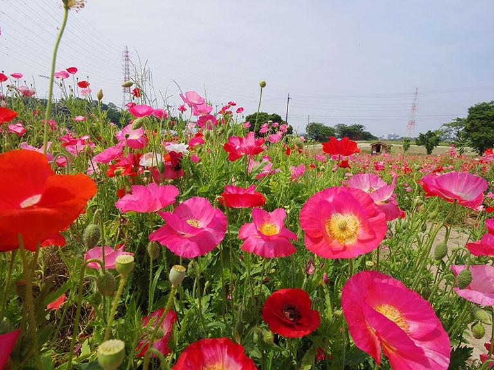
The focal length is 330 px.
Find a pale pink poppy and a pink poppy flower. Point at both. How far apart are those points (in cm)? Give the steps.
Pale pink poppy: pixel (148, 198), depth ≈ 36.0 cm
Pink poppy flower: pixel (342, 223), depth ≈ 34.0 cm
Difference in the image plane ≈ 20.9 cm
Depth difference = 36.0 - 34.0 = 2.0 cm
Straight-line distance = √(difference in the image plane² + depth difference²) = √(20.9² + 2.0²) = 21.0 cm
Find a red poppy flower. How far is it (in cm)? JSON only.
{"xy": [290, 313], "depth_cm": 35.1}
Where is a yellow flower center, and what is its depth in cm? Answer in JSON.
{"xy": [343, 228], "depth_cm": 34.2}
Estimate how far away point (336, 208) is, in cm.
35.1
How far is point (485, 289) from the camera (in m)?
0.378
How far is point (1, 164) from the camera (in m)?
0.223
